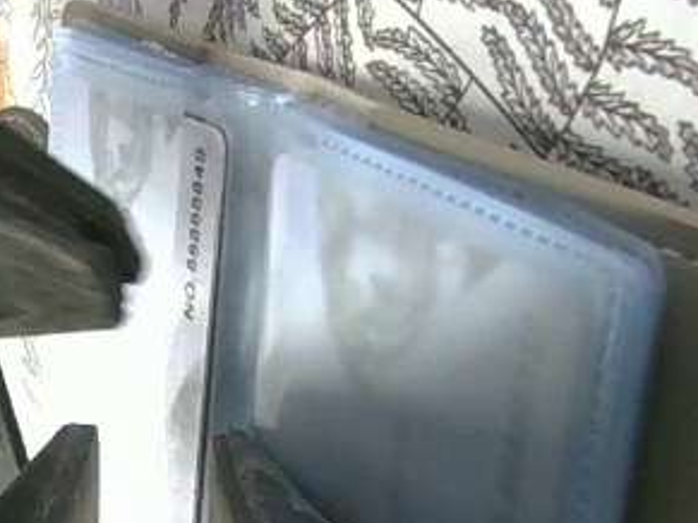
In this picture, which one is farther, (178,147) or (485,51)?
(178,147)

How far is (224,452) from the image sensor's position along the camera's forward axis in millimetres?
131

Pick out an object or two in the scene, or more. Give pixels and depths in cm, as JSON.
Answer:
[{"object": "pale card", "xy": [200, 272], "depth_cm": 15.0}]

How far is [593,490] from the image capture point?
9.4cm

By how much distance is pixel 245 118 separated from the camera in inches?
5.36

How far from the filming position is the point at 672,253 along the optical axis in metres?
0.09

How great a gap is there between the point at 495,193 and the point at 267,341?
0.05 m

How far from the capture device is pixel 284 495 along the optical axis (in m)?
0.11

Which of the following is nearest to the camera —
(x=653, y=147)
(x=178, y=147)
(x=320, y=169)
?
(x=653, y=147)

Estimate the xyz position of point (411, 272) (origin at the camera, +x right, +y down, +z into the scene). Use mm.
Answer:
(6, 1, 111)

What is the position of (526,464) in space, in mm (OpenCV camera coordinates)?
(16, 19, 100)

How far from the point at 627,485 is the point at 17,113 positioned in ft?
0.59

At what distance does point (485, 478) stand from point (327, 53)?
0.190ft

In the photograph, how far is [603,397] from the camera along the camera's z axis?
0.09 meters

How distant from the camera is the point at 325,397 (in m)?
0.13

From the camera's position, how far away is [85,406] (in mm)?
213

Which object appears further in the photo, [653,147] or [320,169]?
[320,169]

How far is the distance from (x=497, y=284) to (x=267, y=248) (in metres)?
0.04
